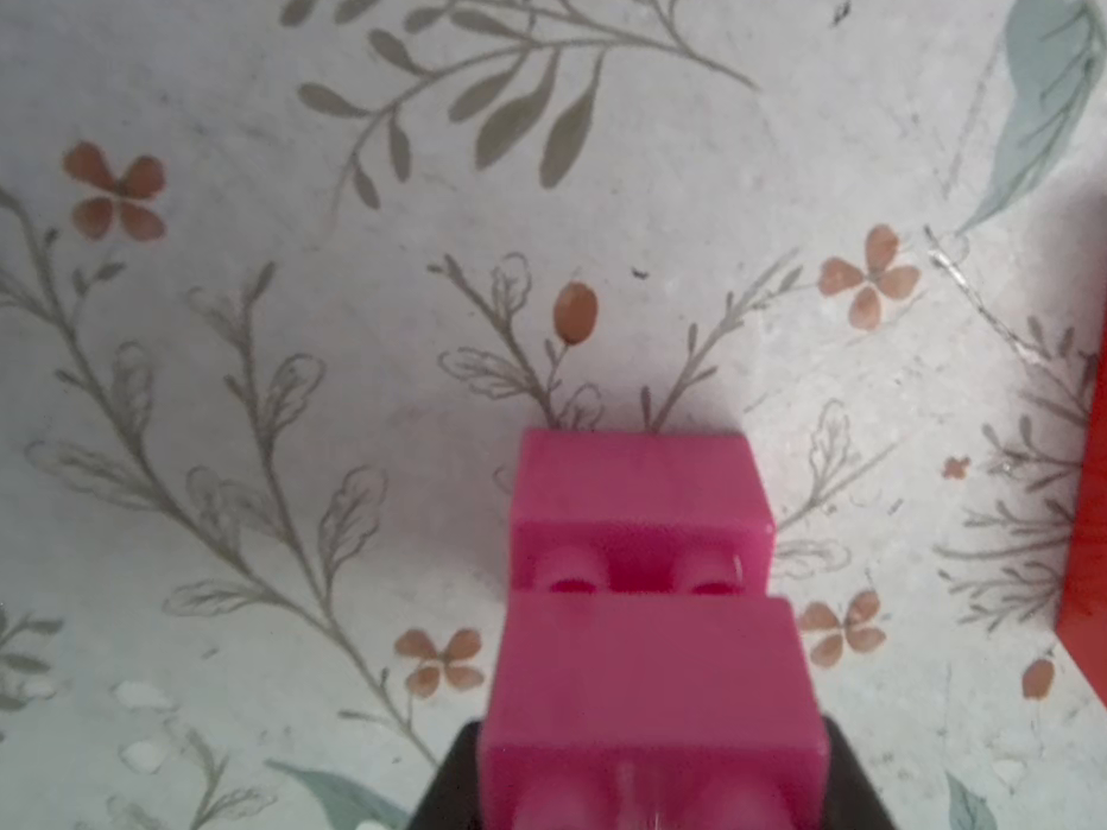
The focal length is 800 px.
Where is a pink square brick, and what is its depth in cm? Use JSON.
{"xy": [655, 729], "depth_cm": 7.2}
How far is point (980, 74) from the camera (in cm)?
9.4
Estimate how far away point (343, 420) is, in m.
0.104
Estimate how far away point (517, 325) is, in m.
0.101
